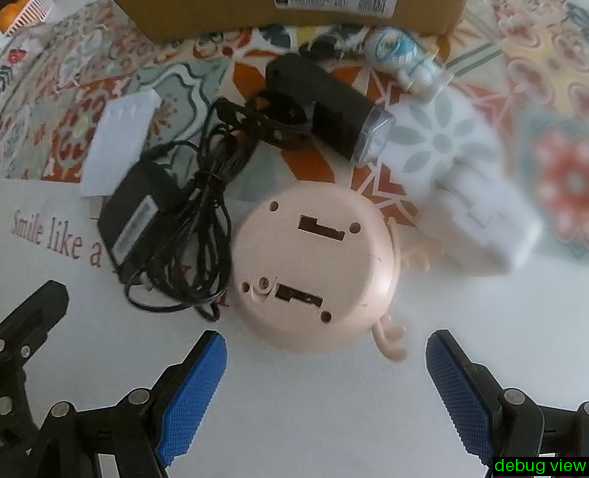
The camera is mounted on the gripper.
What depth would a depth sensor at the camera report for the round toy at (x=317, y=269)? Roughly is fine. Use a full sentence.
The camera sees the round toy at (x=317, y=269) at a depth of 110 millimetres.
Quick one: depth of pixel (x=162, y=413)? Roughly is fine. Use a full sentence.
Seen from the camera, pixel (x=162, y=413) lies at a depth of 67 millimetres.
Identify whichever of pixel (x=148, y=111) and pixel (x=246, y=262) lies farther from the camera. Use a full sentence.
Of pixel (x=148, y=111) and pixel (x=246, y=262), the more distant from the viewpoint is pixel (x=148, y=111).
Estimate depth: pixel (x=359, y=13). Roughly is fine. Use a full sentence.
The camera is separated from pixel (x=359, y=13) by 156 millimetres.
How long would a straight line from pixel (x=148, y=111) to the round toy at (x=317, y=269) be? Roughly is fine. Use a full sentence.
Pixel (x=148, y=111) and the round toy at (x=317, y=269) sit about 155 millimetres from each other.
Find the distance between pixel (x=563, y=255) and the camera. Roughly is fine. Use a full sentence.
The camera depth at pixel (x=563, y=255) is 119 millimetres.
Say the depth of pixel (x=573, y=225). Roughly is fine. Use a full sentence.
The range from the camera to pixel (x=573, y=225) is 119 millimetres.
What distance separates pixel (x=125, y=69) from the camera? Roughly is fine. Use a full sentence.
Pixel (x=125, y=69) sits 209 millimetres from the camera.
